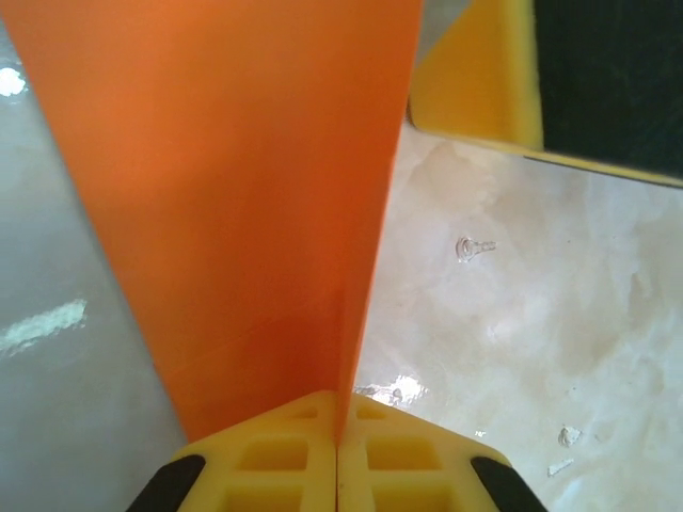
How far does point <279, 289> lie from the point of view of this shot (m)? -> 0.10
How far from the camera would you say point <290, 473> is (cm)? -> 6
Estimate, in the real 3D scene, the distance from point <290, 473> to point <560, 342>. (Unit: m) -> 0.11
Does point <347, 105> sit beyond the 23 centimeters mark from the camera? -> no
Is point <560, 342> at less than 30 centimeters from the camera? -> yes
